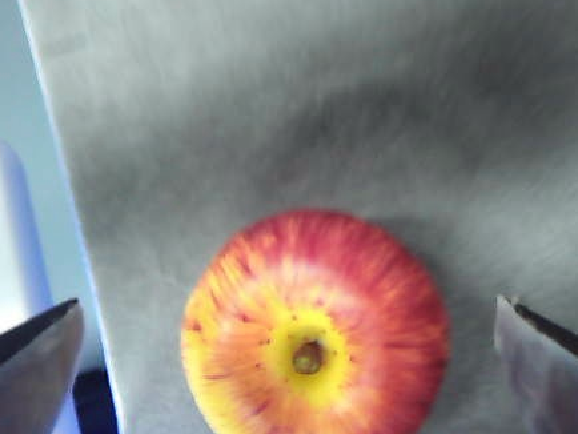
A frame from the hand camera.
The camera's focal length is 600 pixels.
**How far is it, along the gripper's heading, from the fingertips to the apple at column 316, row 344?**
0.015 meters forward.

